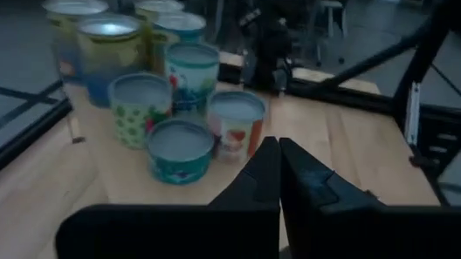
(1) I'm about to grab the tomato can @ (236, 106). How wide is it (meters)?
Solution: 0.054 meters.
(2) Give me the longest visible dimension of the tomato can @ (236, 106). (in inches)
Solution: 3.1 inches.
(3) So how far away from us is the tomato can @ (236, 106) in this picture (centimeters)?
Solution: 30.8 centimeters.
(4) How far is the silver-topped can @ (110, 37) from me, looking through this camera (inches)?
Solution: 11.6 inches.
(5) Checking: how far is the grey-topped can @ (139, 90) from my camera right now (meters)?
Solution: 0.299 meters.
